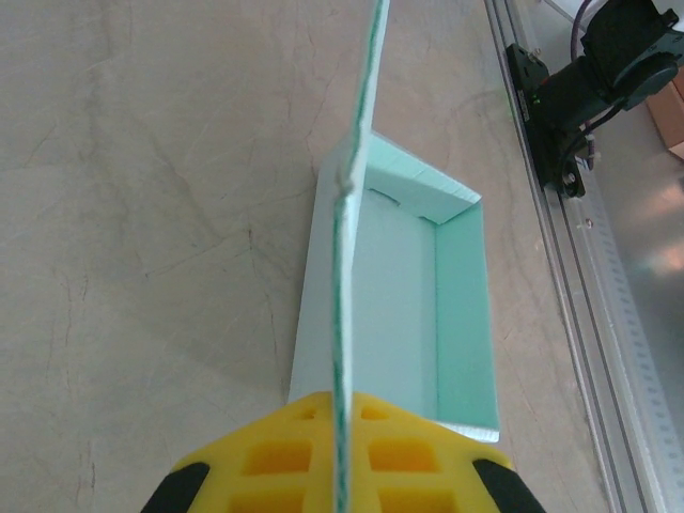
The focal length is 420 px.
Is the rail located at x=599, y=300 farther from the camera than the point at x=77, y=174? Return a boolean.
True
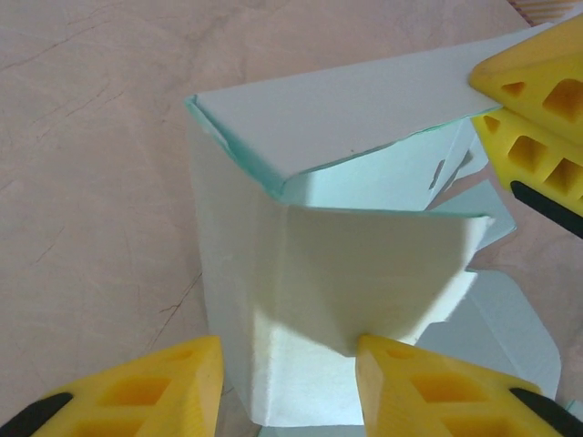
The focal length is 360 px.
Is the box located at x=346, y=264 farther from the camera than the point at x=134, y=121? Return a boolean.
False
